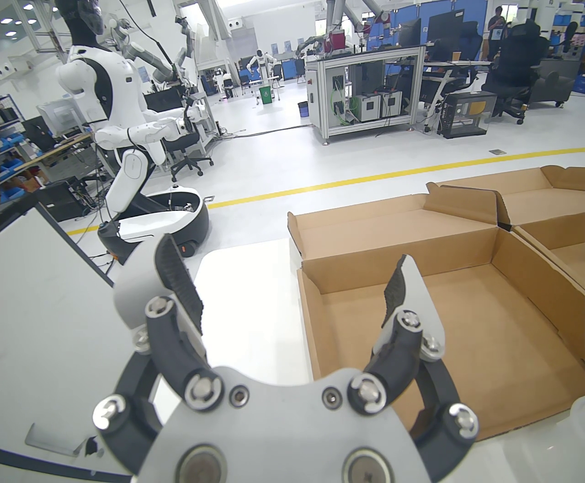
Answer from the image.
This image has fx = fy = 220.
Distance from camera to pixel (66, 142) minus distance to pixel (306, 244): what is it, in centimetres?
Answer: Approximately 233 cm.
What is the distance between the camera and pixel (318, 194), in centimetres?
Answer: Looks like 192 cm.
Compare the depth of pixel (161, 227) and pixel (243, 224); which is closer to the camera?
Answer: Pixel (161, 227) is closer.
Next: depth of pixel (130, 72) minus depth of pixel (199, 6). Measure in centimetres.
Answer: I'd say -308 cm.
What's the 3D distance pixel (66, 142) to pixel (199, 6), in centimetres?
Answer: Looks like 407 cm.
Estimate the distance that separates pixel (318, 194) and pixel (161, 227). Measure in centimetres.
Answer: 125 cm
